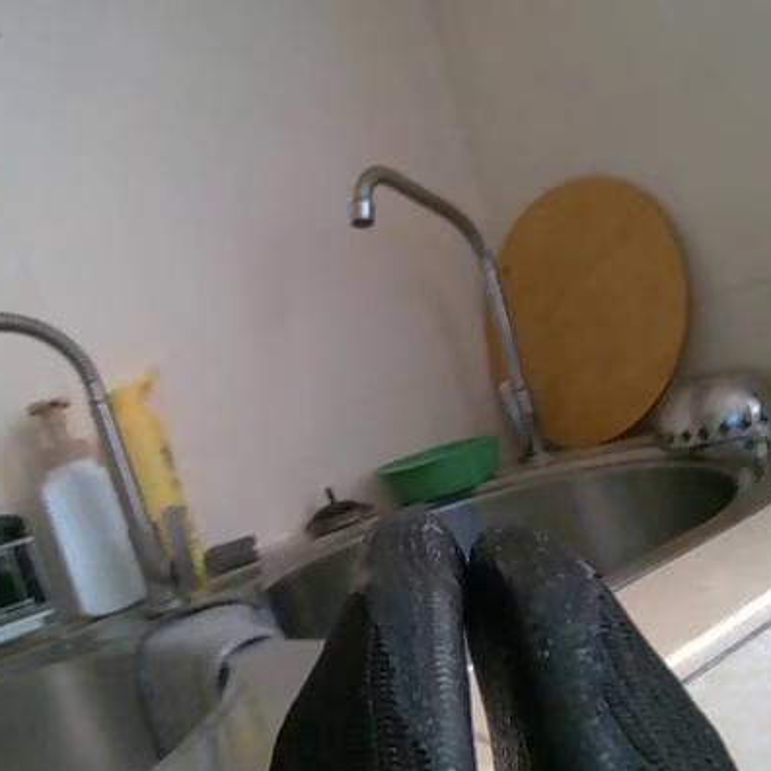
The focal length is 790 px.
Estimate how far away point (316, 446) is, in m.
0.867
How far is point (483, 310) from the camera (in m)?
0.999
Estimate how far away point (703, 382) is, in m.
0.714
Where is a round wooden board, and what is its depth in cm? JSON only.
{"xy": [592, 263], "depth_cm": 85.6}
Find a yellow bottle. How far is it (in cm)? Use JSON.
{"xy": [143, 429], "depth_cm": 73.2}
